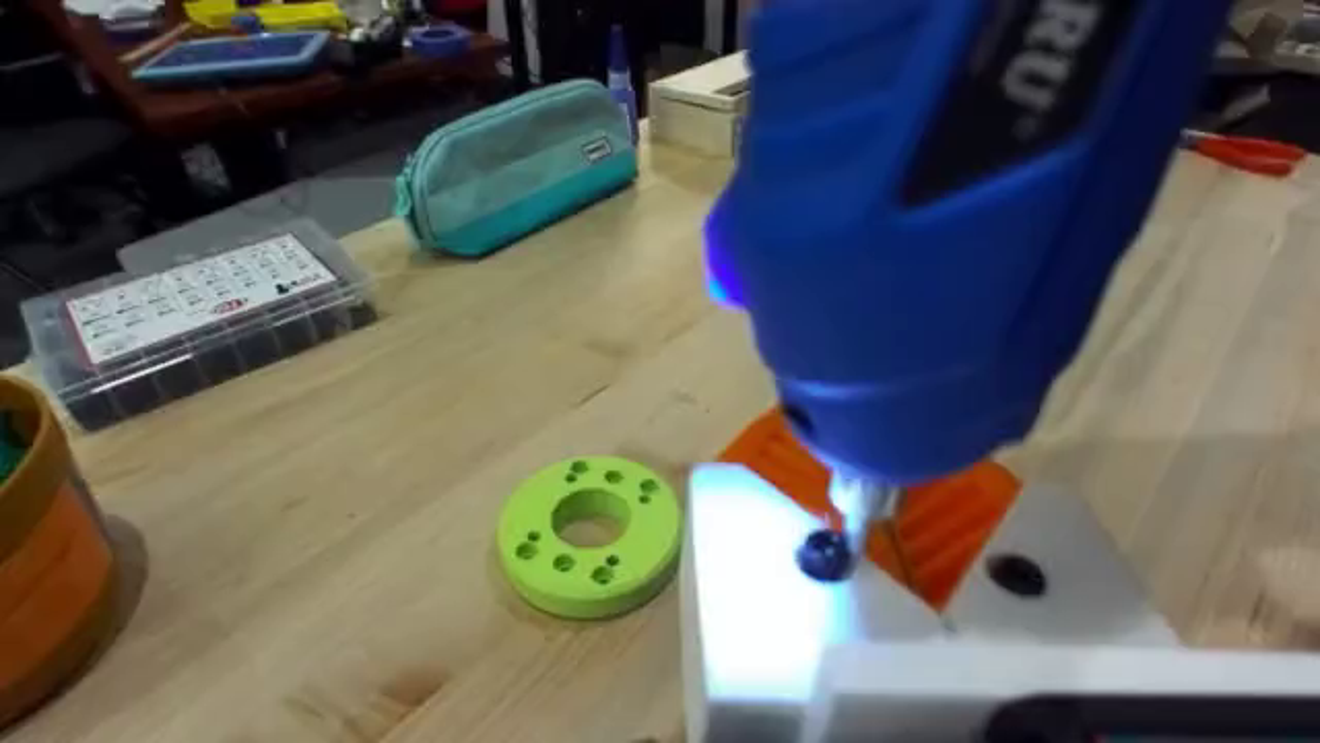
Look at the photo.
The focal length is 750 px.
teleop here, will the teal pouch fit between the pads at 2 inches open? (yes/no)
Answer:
no
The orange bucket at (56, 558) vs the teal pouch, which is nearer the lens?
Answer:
the orange bucket
